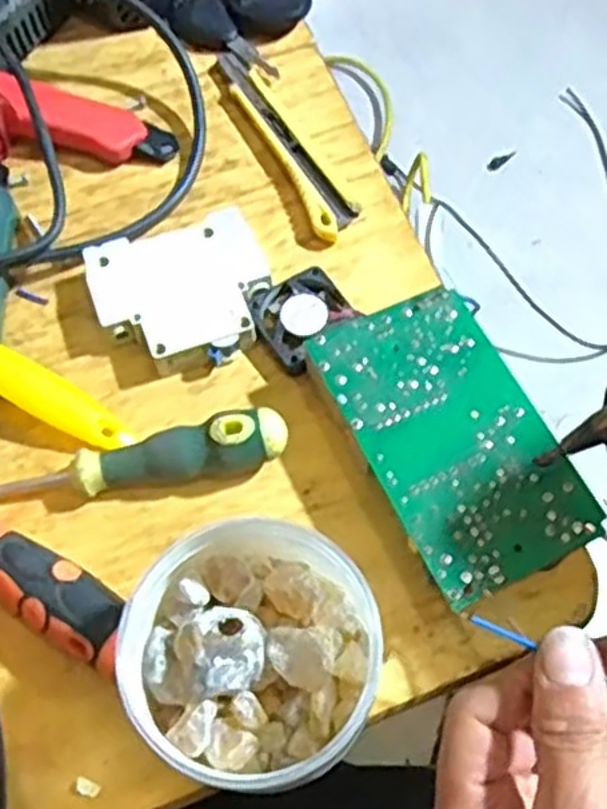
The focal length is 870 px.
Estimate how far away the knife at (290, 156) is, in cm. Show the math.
Edge pixels: (217, 59), (343, 230)
True size across the line of sight ≈ 10.6 cm
Size in pixels = sqrt((343 - 217)^2 + (230 - 59)^2) = 212 px
Depth = focal length * true size / size in pixels = 870 * 10.6 / 212 = 43.5 cm
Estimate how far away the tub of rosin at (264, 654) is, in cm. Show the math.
Edge pixels: (248, 518), (248, 792)
True size across the line of sight ≈ 9.3 cm
Size in pixels = 792 - 518 = 274 px
Depth = focal length * true size / size in pixels = 870 * 9.3 / 274 = 29.5 cm
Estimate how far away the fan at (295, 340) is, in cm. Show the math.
Edge pixels: (265, 345), (334, 283)
True size across the line of sight ≈ 4.1 cm
Size in pixels = sqrt((334 - 265)^2 + (345 - 283)^2) = 93 px
Depth = focal length * true size / size in pixels = 870 * 4.1 / 93 = 38.4 cm
